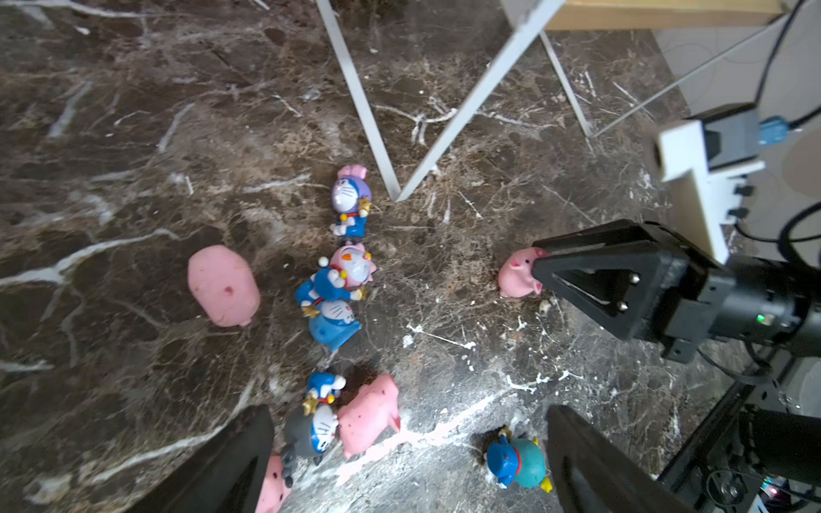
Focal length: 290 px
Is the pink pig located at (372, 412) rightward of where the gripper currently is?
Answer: Nope.
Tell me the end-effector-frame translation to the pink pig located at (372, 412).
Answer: 0.022 m to the left, 0.071 m down, 0.054 m forward.
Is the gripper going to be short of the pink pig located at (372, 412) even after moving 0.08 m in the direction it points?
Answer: Nope.
